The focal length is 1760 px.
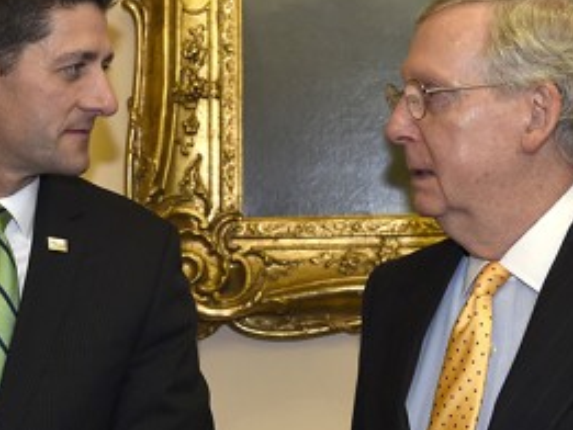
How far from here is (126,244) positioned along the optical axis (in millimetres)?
2951

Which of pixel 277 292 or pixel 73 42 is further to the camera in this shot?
pixel 277 292

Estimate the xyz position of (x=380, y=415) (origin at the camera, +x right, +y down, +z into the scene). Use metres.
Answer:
(0.14, 0.31, 2.69)

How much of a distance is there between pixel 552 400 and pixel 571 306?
0.15 metres

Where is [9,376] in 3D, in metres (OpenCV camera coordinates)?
(-0.43, 0.25, 2.73)

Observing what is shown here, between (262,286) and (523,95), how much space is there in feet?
5.21

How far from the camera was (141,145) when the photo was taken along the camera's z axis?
418 cm

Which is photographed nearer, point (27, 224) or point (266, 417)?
point (27, 224)

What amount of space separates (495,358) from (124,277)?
0.67 metres

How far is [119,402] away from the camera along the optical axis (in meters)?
2.87

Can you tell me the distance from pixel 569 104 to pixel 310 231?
1.53 metres

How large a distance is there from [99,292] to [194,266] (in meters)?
1.30

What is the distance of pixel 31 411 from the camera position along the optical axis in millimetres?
2726

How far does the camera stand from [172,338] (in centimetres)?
295

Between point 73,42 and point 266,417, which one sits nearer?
point 73,42

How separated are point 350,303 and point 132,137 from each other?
0.65 meters

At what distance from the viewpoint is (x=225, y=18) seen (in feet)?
13.7

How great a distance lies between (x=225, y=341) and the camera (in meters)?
4.23

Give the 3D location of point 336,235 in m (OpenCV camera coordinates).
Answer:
(0.12, 0.05, 4.13)

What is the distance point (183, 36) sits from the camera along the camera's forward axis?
417 cm

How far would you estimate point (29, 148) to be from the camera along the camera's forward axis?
2.88 metres
